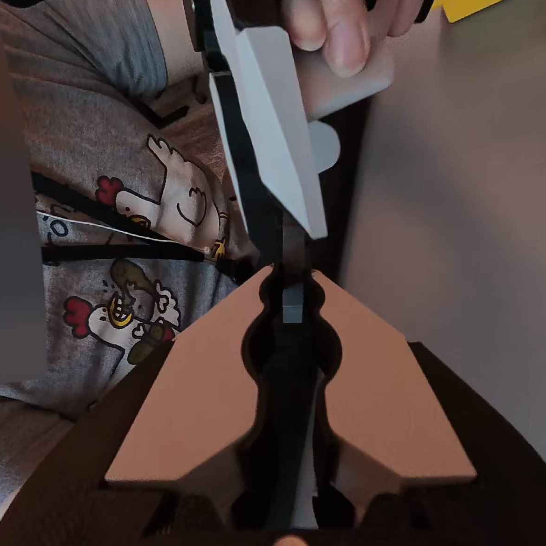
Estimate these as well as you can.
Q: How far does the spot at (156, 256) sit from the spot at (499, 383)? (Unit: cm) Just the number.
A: 31.9
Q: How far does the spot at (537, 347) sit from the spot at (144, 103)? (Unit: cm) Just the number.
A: 44.6
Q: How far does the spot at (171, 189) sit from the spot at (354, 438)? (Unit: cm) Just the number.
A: 39.5
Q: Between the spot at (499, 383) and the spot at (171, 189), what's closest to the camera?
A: spot at (499, 383)
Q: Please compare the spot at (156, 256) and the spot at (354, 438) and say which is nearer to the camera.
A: spot at (354, 438)
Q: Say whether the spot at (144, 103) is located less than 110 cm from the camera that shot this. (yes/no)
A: yes
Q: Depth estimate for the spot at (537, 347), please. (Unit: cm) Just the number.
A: 22.9
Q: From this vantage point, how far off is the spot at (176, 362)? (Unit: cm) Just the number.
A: 8.9
